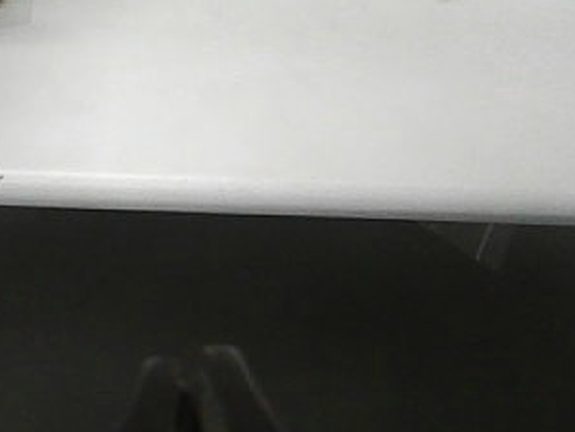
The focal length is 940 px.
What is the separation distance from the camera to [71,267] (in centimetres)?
123.0

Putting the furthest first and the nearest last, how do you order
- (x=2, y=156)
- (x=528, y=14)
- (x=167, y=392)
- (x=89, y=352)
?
(x=89, y=352)
(x=528, y=14)
(x=2, y=156)
(x=167, y=392)

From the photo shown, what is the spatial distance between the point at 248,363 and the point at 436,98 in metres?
0.756

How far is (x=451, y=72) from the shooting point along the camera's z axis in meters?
0.487

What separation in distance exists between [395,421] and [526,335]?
201 mm

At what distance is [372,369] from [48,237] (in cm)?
43.7

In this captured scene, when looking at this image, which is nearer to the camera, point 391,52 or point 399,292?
point 391,52

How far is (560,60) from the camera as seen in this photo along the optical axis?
0.495m

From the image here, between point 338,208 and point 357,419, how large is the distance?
0.753 metres

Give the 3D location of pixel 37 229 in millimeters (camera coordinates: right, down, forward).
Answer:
(-319, 18, 1184)

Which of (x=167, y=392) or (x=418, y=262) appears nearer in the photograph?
(x=167, y=392)

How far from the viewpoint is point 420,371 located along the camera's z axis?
1191 mm

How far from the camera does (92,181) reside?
17.37 inches

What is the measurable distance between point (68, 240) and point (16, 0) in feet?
2.351

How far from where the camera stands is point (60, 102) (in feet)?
1.516

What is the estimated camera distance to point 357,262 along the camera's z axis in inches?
48.97

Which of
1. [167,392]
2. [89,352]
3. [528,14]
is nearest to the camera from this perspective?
[167,392]

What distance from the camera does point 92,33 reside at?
0.487 m

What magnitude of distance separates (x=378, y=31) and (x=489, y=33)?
57 mm

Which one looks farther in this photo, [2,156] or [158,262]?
[158,262]

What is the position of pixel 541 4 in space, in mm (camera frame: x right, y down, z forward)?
(133, -112, 514)

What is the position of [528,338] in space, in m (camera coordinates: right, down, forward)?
(0.293, 0.150, 1.218)

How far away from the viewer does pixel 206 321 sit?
120.6cm
